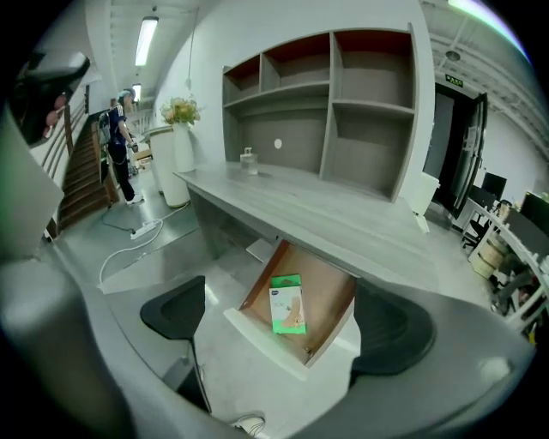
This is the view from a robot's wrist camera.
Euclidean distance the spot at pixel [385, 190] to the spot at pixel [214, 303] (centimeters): 105.7
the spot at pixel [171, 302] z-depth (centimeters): 4.1
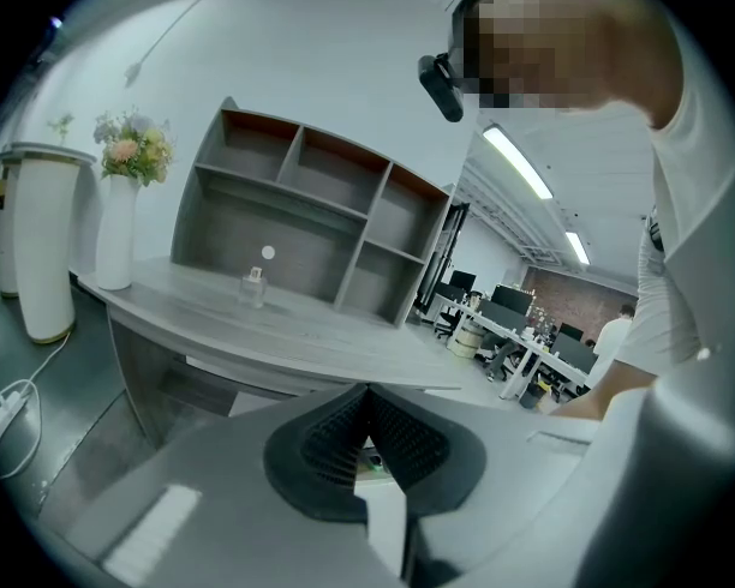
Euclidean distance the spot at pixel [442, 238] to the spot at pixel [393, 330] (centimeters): 316.3
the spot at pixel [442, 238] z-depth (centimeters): 323.4
